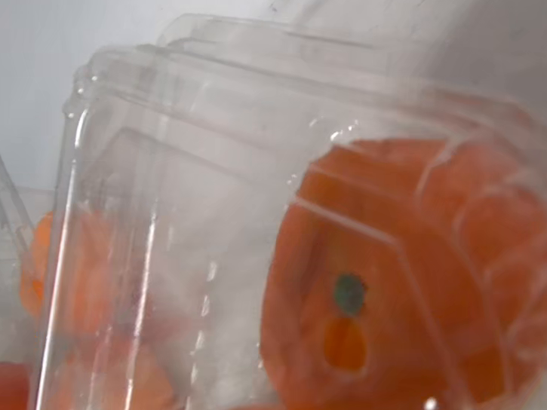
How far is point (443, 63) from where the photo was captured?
15.5cm

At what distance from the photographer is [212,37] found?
0.807ft

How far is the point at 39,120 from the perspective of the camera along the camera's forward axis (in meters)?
0.39

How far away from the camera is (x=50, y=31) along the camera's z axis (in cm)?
38.2

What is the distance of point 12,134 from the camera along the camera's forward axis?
0.43m

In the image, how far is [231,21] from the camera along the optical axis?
0.24 m

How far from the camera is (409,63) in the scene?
16.6cm

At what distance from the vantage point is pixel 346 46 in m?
0.19
